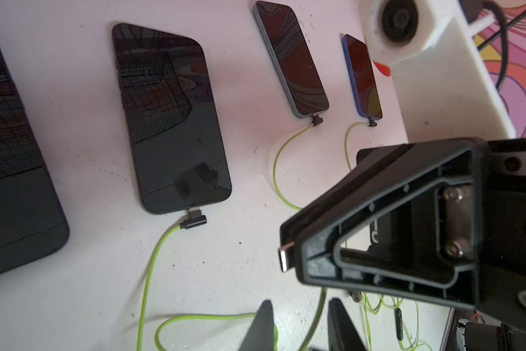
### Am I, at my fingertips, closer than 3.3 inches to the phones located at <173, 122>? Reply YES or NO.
NO

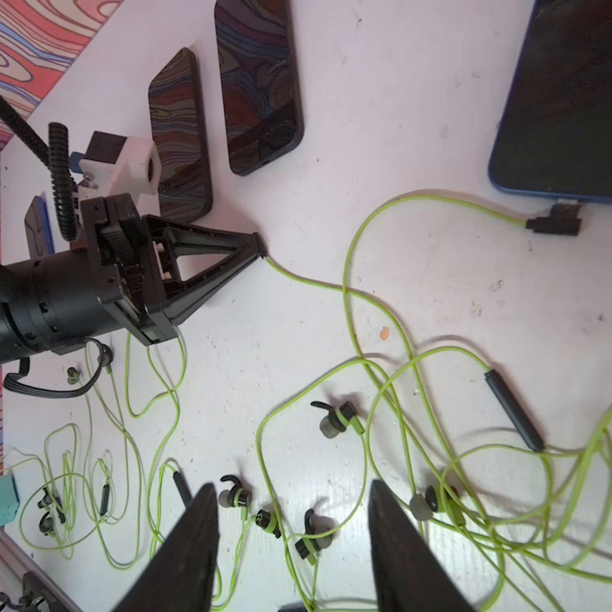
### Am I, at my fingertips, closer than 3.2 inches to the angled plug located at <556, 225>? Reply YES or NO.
NO

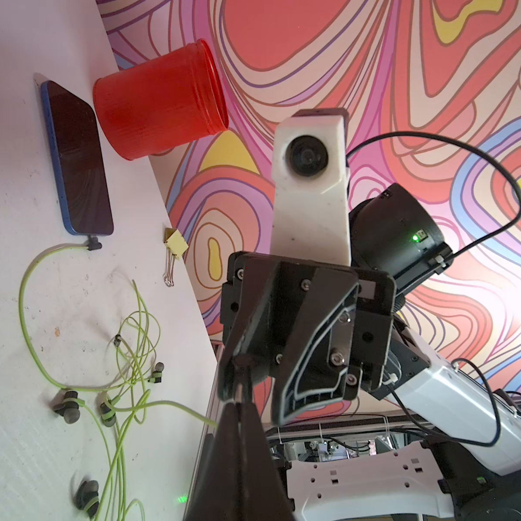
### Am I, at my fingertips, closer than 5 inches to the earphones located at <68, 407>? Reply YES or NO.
NO

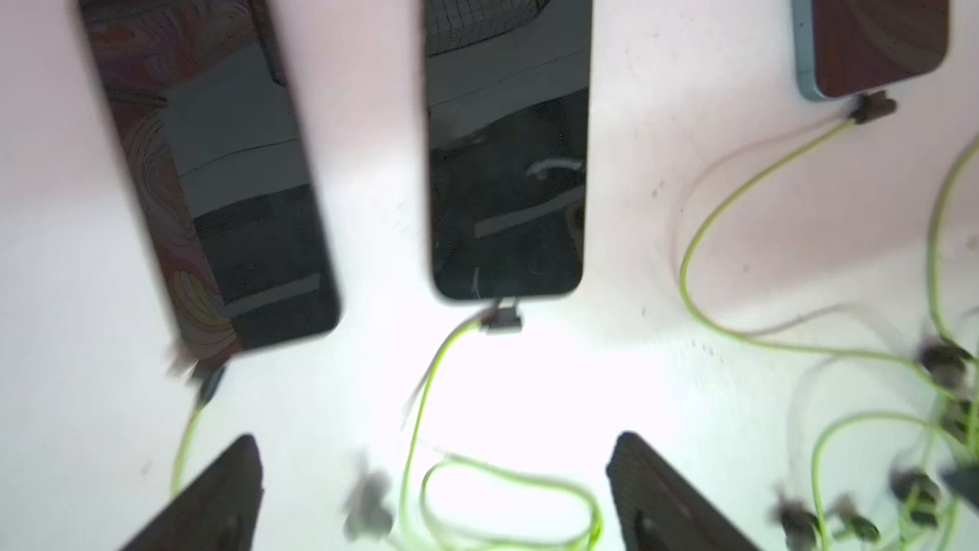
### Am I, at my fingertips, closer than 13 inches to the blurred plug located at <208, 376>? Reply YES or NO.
YES

